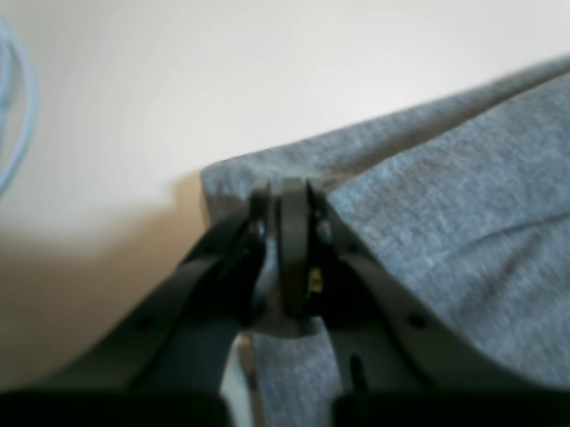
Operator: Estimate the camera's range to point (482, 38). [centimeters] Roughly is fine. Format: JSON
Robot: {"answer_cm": 17}
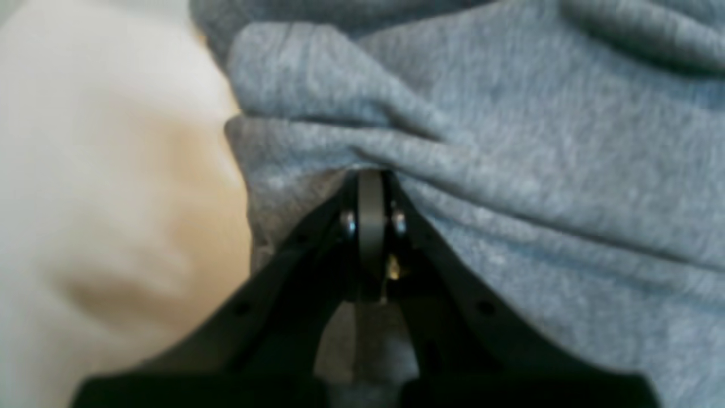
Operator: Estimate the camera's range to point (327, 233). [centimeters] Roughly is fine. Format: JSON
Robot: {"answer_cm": 9}
